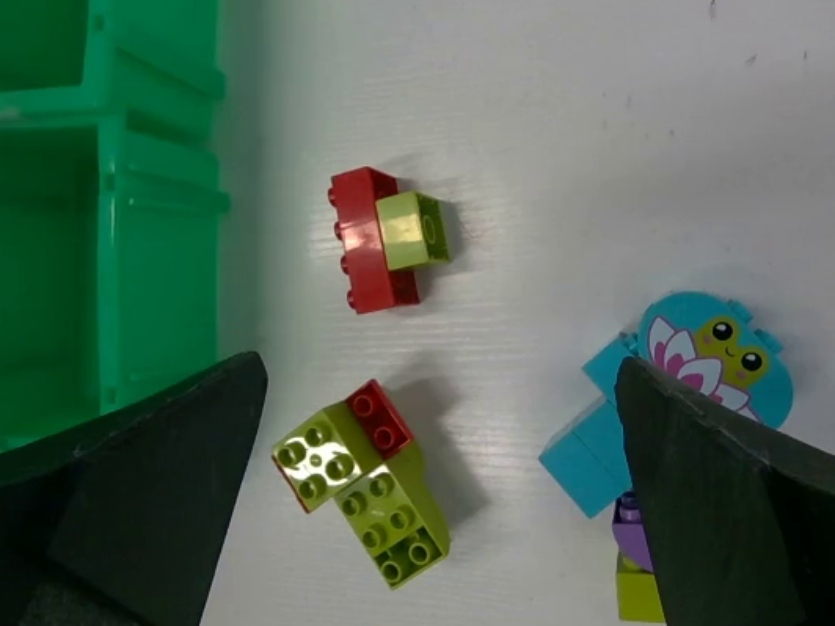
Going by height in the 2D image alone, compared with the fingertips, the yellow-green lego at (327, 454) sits lower.
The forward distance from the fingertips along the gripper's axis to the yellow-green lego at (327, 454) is 2.8 centimetres.
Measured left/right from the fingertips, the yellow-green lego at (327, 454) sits 4.9 centimetres left.
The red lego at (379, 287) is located 12.6 centimetres from the end effector's fingertips.
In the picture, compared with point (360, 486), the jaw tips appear higher.
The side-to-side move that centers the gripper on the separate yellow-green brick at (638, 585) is 7.6 centimetres right.
